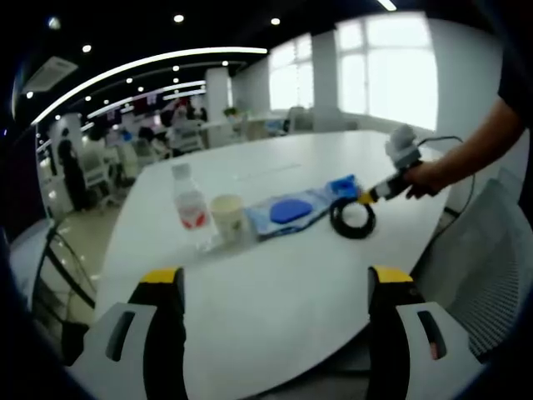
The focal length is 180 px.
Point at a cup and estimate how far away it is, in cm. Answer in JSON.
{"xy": [226, 206], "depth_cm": 31.9}
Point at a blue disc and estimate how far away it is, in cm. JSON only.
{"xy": [289, 210], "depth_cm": 41.4}
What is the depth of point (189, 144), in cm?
285.2
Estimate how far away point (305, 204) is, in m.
0.435
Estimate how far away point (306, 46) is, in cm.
275.2
